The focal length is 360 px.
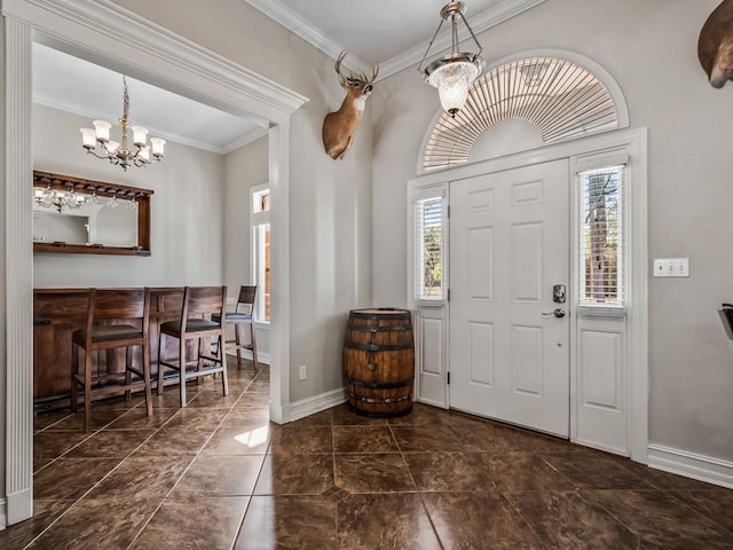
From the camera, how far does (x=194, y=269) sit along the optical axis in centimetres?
509

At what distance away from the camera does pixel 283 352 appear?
9.03ft

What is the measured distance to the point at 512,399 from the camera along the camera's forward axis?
266 centimetres

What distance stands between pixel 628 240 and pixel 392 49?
2.44 m

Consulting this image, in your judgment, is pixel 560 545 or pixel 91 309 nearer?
pixel 560 545

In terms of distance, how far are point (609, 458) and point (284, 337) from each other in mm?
2285

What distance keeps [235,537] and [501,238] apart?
243 cm

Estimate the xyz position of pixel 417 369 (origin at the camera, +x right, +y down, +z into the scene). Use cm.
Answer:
(46, 85, 321)

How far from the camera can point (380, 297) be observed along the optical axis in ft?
11.3

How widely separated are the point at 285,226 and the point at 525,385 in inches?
84.4

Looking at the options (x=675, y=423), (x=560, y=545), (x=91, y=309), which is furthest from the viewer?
(x=91, y=309)

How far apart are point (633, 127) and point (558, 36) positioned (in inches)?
33.5

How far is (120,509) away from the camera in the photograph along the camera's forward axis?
1695 millimetres

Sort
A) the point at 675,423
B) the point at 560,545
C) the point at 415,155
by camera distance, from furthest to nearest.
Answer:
the point at 415,155 > the point at 675,423 > the point at 560,545

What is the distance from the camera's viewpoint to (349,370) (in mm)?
2914

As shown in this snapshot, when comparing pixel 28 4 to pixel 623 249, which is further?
pixel 623 249

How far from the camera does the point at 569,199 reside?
2.40 metres

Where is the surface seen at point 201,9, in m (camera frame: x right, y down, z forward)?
(-1.06, -1.69, 2.27)

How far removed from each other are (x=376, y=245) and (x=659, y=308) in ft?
7.18

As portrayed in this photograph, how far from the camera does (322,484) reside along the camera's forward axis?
6.25 ft

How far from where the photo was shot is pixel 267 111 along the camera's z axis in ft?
8.67

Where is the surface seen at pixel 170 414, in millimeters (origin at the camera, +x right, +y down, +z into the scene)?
(-1596, 1131, 2896)
